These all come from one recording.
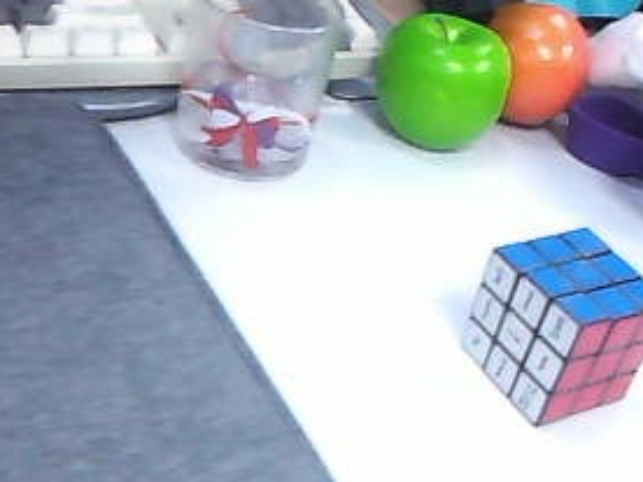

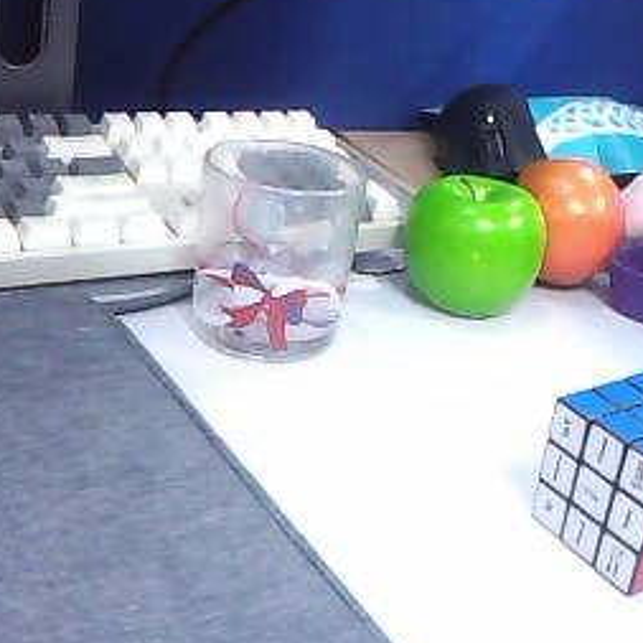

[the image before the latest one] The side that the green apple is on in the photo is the right.
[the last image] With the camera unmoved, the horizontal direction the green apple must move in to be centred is left.
